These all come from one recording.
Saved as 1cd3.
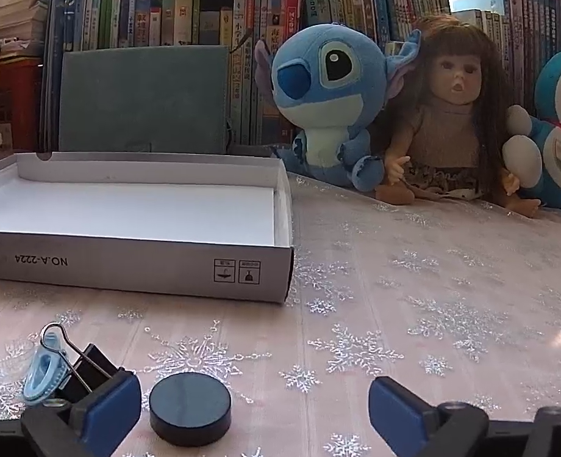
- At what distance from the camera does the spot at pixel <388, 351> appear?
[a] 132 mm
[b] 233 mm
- [b] 233 mm
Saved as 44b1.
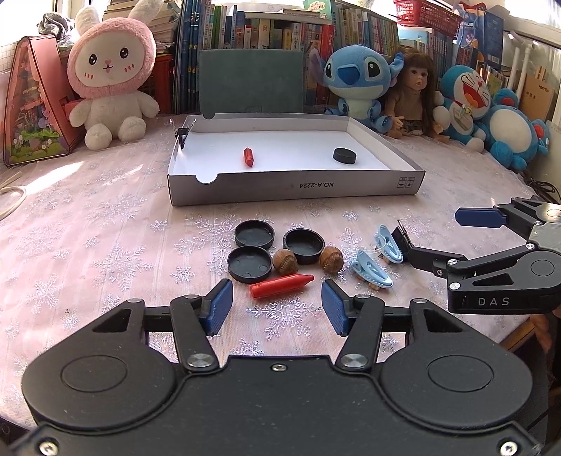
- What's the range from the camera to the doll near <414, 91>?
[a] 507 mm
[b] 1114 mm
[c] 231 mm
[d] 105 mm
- [a] 507 mm
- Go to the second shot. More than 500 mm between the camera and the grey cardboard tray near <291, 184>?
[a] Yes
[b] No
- [b] No
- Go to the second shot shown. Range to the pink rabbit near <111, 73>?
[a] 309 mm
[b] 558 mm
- [a] 309 mm
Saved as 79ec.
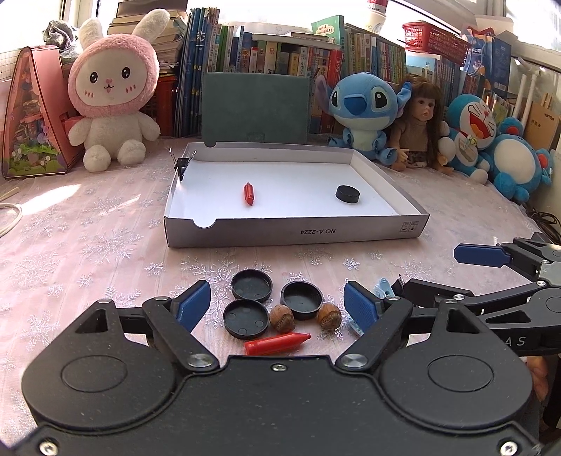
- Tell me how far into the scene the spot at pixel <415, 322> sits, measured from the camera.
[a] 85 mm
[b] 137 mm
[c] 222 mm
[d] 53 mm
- [a] 85 mm
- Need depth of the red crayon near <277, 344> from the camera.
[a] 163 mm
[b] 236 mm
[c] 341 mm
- [a] 163 mm
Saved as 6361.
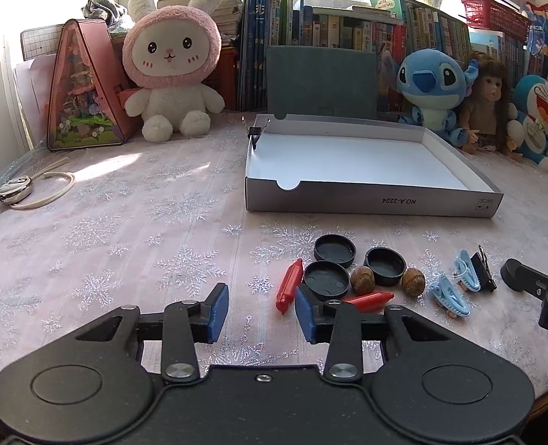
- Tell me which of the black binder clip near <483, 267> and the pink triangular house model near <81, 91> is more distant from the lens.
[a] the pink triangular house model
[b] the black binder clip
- [a] the pink triangular house model
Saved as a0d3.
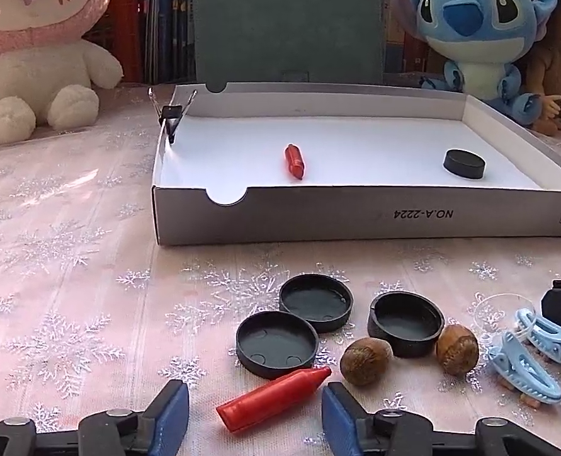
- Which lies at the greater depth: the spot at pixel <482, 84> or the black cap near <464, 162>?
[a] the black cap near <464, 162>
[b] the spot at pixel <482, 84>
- [b] the spot at pixel <482, 84>
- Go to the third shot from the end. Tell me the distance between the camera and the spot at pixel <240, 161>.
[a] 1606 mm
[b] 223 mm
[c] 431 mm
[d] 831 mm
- [c] 431 mm
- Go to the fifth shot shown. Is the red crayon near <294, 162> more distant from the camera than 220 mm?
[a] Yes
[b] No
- [a] Yes
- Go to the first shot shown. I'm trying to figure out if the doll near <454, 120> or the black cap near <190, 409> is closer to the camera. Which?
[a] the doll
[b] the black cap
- [b] the black cap
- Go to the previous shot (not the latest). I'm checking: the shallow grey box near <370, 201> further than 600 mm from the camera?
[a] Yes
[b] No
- [b] No
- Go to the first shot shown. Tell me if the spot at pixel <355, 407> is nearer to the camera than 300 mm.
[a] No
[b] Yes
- [b] Yes
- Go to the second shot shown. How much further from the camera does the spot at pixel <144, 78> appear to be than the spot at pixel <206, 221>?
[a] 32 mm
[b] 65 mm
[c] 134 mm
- [c] 134 mm
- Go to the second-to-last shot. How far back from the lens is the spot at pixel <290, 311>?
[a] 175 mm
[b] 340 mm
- [a] 175 mm
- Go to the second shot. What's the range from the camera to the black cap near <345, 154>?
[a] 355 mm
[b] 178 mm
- [a] 355 mm
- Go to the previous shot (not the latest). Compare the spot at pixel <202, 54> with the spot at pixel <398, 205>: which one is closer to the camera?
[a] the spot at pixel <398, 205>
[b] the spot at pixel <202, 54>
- [a] the spot at pixel <398, 205>
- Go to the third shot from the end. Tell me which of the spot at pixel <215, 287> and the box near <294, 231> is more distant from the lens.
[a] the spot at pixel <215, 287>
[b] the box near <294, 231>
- [b] the box near <294, 231>
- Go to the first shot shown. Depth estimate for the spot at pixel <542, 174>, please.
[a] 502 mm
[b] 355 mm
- [a] 502 mm
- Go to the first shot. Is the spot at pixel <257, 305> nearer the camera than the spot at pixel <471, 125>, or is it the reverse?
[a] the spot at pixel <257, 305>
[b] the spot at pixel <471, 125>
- [a] the spot at pixel <257, 305>
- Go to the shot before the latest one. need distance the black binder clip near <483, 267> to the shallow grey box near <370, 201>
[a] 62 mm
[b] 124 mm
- [b] 124 mm
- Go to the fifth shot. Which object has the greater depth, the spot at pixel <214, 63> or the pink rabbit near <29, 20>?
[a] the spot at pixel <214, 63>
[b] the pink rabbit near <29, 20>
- [a] the spot at pixel <214, 63>
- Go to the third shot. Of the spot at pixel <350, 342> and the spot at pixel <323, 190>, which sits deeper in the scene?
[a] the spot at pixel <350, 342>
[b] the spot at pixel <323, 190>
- [b] the spot at pixel <323, 190>
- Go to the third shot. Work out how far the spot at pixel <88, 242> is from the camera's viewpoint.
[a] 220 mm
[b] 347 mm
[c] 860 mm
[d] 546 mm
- [a] 220 mm
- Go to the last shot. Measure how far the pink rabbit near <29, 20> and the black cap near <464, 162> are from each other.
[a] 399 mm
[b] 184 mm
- [a] 399 mm
